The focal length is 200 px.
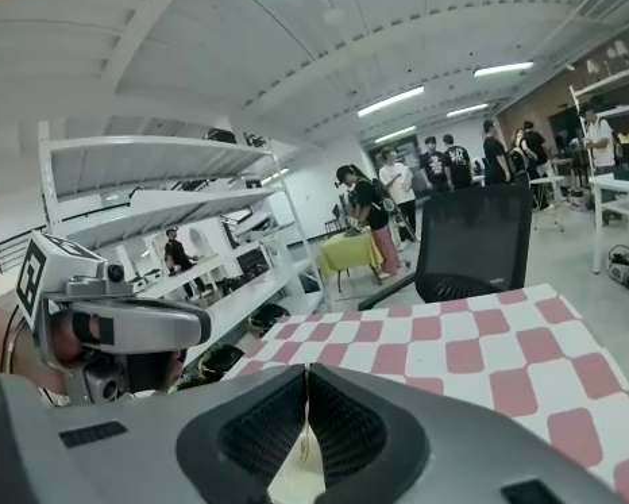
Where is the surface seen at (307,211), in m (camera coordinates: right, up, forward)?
(-0.208, 1.160, 5.768)

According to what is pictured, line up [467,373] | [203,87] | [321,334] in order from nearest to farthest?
[467,373], [321,334], [203,87]

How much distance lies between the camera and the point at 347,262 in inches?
95.17

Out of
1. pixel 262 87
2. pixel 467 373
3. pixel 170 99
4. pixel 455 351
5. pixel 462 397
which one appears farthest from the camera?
pixel 262 87

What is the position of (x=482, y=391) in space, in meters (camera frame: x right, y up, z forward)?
(0.251, -0.200, 0.212)

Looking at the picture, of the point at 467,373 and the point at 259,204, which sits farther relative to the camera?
the point at 259,204

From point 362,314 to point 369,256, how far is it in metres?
1.783

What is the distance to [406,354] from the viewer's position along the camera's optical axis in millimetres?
350

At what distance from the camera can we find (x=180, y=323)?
114mm

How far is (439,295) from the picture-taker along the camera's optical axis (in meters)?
0.795

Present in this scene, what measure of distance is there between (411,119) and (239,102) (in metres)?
4.745

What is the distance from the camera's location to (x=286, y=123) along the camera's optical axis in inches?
143.31

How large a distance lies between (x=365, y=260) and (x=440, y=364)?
203.4 cm

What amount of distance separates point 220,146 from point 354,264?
5.966ft

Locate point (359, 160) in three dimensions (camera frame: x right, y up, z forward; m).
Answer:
(1.192, 2.423, 5.107)

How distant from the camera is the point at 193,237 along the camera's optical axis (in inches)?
174.29

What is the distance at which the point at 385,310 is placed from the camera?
1.734 ft

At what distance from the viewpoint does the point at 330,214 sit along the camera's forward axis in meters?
5.615

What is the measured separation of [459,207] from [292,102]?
10.869ft

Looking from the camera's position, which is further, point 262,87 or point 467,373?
point 262,87

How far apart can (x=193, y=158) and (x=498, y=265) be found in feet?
6.480

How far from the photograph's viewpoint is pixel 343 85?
113.02 inches

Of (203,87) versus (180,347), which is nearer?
(180,347)
